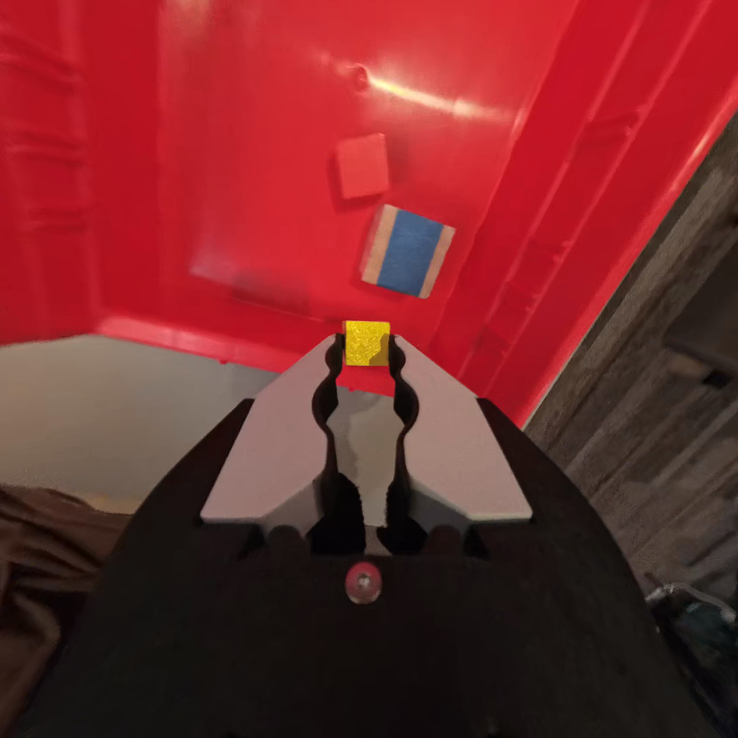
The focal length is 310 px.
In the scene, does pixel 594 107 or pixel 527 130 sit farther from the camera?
pixel 527 130

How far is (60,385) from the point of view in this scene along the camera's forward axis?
22.3cm

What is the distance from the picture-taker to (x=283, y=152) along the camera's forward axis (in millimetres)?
169

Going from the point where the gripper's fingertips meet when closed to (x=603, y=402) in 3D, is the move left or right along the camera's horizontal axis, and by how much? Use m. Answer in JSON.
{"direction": "right", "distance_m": 0.843}

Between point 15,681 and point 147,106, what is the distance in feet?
1.578

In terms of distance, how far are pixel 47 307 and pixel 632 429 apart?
1.573 m

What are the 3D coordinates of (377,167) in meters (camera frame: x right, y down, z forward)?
(0.004, -0.101, 0.155)

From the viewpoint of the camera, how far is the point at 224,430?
0.083 meters

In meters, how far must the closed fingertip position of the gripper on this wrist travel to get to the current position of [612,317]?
1.107

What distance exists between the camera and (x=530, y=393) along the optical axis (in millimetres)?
137

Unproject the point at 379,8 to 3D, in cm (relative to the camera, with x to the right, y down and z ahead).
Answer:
(0.5, -17.0, 14.6)

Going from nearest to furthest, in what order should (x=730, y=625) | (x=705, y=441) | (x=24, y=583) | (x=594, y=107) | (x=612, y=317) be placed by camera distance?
1. (x=594, y=107)
2. (x=24, y=583)
3. (x=612, y=317)
4. (x=705, y=441)
5. (x=730, y=625)

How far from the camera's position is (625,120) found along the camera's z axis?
116 millimetres

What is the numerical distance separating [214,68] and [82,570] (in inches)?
18.67

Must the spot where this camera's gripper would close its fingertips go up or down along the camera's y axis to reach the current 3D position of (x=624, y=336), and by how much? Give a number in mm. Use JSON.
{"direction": "up", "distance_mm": 89}

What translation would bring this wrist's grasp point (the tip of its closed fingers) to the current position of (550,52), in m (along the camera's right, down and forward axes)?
(0.093, -0.146, 0.006)

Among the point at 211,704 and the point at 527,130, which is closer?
the point at 211,704

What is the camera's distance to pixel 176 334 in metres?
0.160

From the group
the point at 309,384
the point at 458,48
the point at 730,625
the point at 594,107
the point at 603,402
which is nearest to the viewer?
the point at 309,384

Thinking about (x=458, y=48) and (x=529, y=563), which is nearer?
(x=529, y=563)

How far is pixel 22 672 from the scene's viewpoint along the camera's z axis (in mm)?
285

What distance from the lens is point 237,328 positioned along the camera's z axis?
0.176 m

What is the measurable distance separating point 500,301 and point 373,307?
0.083 meters

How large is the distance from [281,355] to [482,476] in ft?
0.420

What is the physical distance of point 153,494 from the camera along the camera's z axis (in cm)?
6.7

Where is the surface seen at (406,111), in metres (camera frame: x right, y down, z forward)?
(0.020, -0.137, 0.165)

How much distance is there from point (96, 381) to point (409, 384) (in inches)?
9.62
